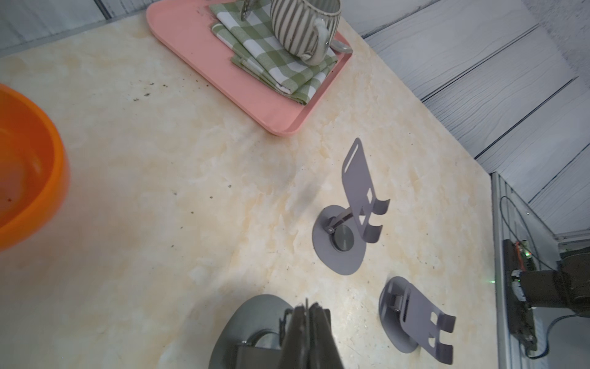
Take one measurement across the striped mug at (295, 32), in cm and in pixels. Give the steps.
True size ≈ 9.0 cm
Edge pixels: (273, 32), (335, 32)
Size in pixels = 335 - 273 = 62 px
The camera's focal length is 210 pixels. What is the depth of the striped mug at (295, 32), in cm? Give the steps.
Depth = focal length × true size / size in pixels = 210 × 9.0 / 62 = 30.5 cm
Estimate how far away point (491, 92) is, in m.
0.487
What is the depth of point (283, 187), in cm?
25.9
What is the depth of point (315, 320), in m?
0.080
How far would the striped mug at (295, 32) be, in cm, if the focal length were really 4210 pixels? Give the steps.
Depth = focal length × true size / size in pixels = 4210 × 9.0 / 62 = 611.1 cm
